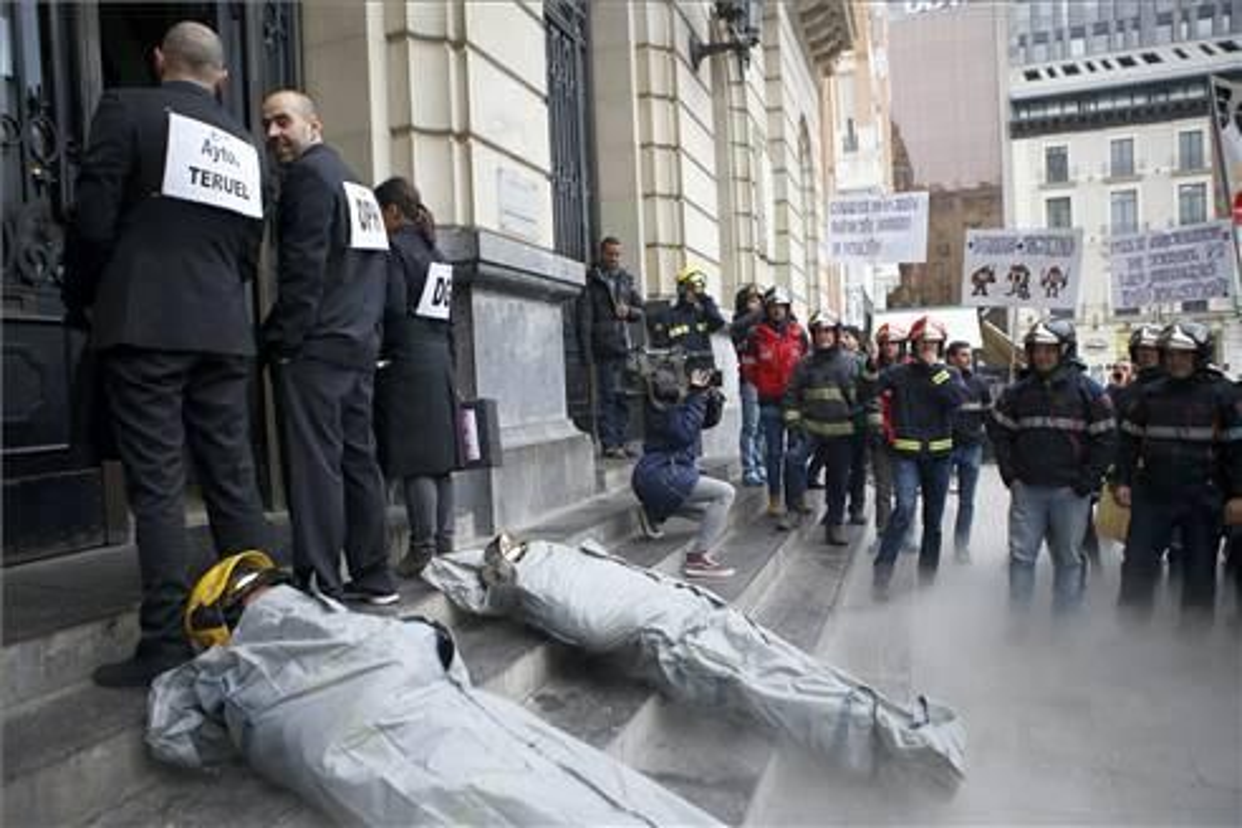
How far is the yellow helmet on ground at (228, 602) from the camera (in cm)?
295.7
